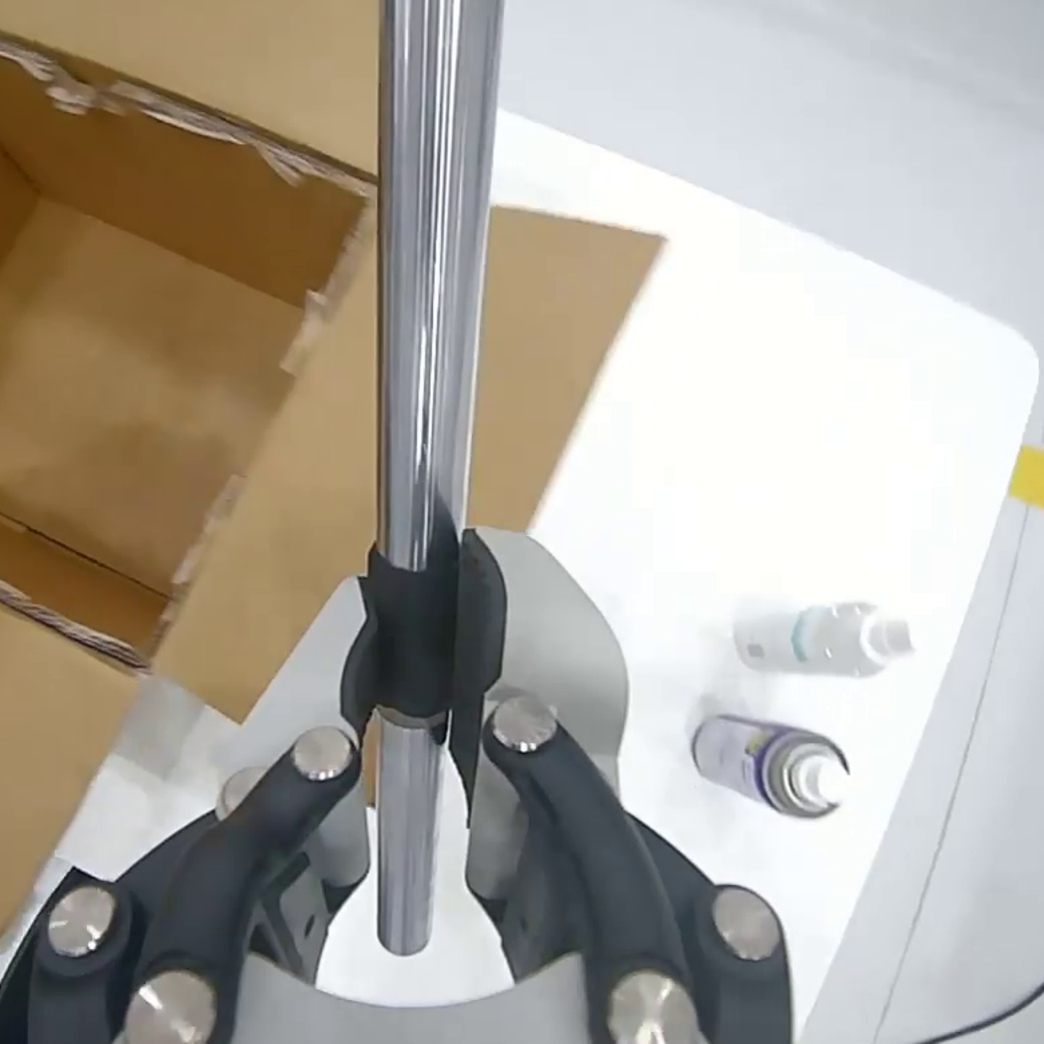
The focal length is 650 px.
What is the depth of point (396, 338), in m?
0.097
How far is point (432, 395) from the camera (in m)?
0.099
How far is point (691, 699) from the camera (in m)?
0.409
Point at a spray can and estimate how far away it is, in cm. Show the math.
Pixel: (790, 769)
Edge pixels: (761, 801), (780, 723)
Size in pixels = sqrt((780 - 761)^2 + (801 - 723)^2) = 80 px
True size: about 4.0 cm
Depth = focal length * true size / size in pixels = 650 * 4.0 / 80 = 32.5 cm
